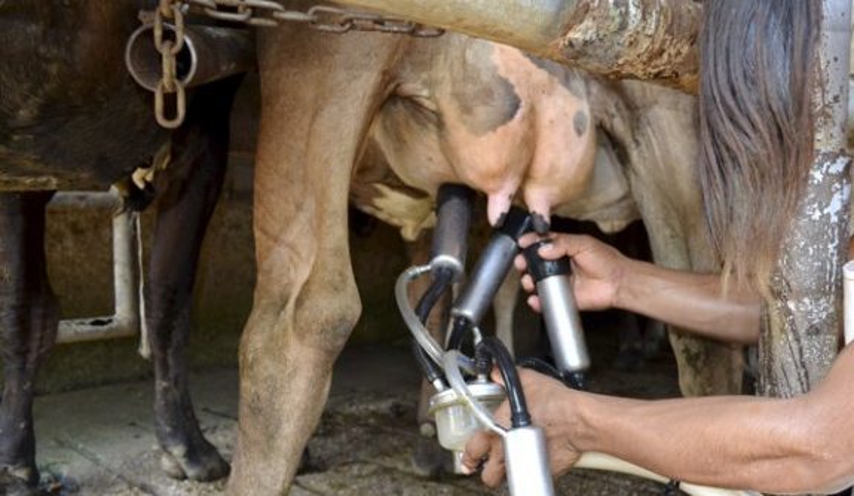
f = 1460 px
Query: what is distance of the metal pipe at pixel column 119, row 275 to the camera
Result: Estimated at 306cm.
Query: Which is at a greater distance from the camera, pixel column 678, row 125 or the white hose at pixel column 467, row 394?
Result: pixel column 678, row 125
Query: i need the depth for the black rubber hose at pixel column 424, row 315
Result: I'd say 192cm.
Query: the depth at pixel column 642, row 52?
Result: Pixel column 642, row 52 sits about 163cm away.
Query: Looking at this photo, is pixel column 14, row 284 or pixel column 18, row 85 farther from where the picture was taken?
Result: I'd go with pixel column 14, row 284.
